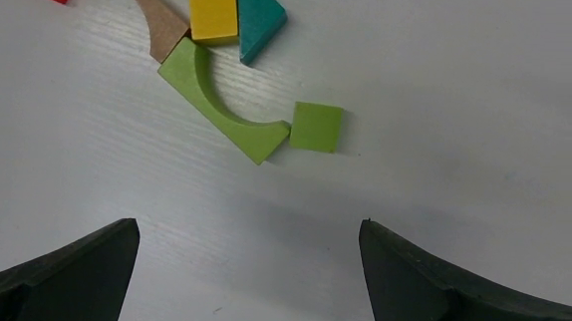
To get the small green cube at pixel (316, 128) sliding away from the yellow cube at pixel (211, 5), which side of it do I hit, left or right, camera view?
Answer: left
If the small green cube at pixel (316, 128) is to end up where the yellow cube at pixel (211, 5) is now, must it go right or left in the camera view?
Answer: left
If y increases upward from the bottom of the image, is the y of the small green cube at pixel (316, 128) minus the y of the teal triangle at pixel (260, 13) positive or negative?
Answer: negative
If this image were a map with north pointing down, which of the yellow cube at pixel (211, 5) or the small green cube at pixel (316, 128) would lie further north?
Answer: the small green cube
